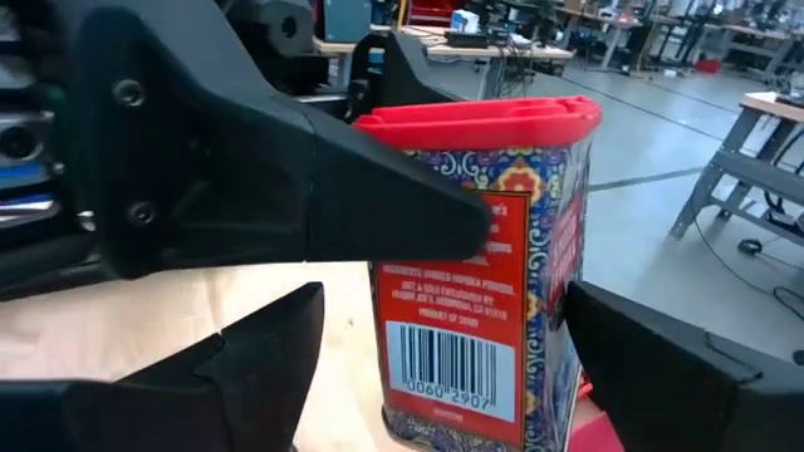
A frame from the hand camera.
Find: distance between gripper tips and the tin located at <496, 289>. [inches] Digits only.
1.0
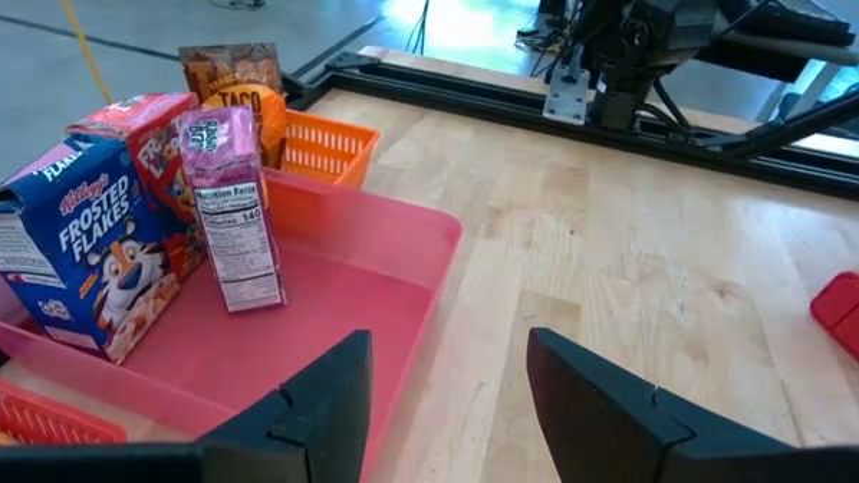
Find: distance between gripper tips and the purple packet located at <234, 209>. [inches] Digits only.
7.6
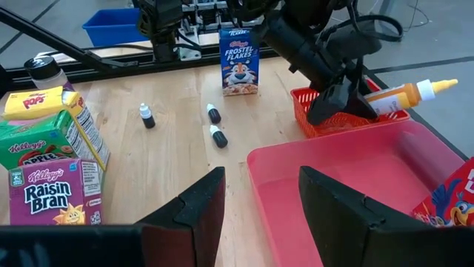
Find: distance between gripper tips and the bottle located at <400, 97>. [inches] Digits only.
12.2
